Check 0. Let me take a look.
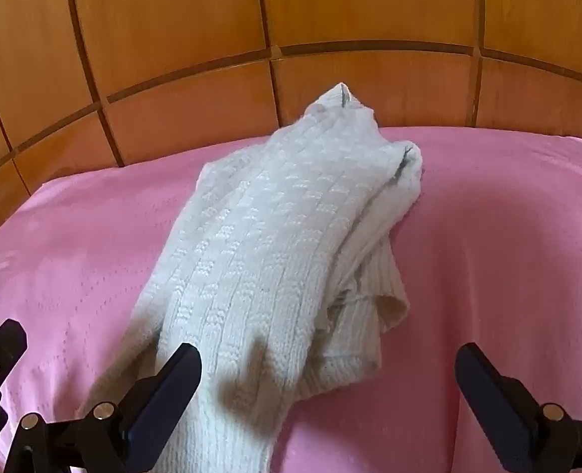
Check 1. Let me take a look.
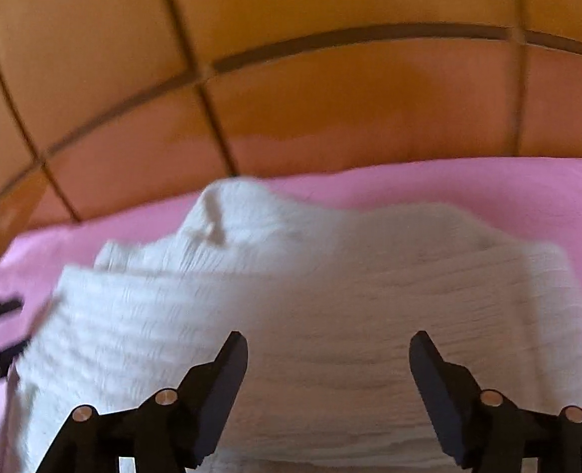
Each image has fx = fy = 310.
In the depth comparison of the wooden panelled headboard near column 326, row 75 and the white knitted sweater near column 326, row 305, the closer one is the white knitted sweater.
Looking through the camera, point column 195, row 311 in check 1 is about 246 mm away.
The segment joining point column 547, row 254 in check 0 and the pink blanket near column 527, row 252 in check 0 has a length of 32 mm.
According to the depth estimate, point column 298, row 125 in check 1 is 380 mm from the camera.
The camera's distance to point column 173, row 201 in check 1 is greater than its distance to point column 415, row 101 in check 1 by 68 mm.
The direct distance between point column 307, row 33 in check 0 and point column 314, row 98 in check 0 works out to 124 mm.
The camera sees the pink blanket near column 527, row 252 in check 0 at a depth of 266 mm.
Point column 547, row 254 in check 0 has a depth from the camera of 260 mm.
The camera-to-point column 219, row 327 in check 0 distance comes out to 171 mm.
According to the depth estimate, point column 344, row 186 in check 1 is 321 mm from the camera.
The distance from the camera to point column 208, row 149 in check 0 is 571 mm.
